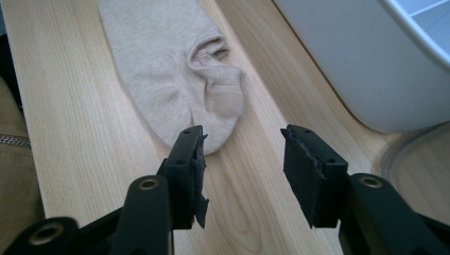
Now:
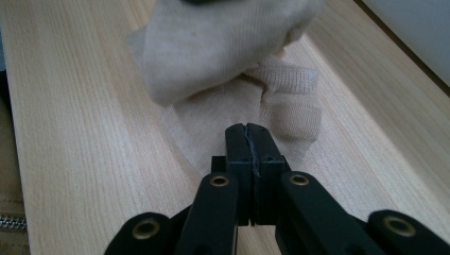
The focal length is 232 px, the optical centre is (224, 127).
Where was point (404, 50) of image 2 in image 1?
[306, 48]
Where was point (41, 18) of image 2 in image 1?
[36, 18]
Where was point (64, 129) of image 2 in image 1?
[56, 102]
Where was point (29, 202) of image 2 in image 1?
[35, 150]
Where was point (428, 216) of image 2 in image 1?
hidden
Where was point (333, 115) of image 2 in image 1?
[245, 95]
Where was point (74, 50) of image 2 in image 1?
[62, 44]
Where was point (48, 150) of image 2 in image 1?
[46, 117]
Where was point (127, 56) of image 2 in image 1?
[102, 50]
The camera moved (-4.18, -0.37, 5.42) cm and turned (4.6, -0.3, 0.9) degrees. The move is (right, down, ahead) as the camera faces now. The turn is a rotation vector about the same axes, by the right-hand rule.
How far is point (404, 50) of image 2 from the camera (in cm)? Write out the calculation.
Same point in image 1: (306, 48)
Lens distortion: small
Corrected for the turn = (306, 48) rotated by (-4.6, 0.3, -0.9) degrees = (304, 67)
Disparity in x = 304 - 404 = -100 px
Pixels from centre = 304 - 224 = 80 px
Depth = (focal length * move right - pixels from centre * move ahead) / disparity = (232 * (-4.18) - 80 * 5.42) / (-100) = (-969.76 - 433.6) / (-100) = -1403.36 / (-100) = 14.0 cm
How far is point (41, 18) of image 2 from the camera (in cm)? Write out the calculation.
Same point in image 1: (36, 18)
Lens distortion: small
Corrected for the turn = (36, 18) rotated by (-4.6, 0.3, -0.9) degrees = (43, 43)
Disparity in y = 43 - 18 = 25 px
Pixels from centre = 43 - 127 = -84 px
Depth = (focal length * move down - pixels from centre * move ahead) / disparity = (232 * (-0.37) - (-84) * 5.42) / 25 = (-85.84 - (-455.28)) / 25 = 369.44 / 25 = 14.8 cm
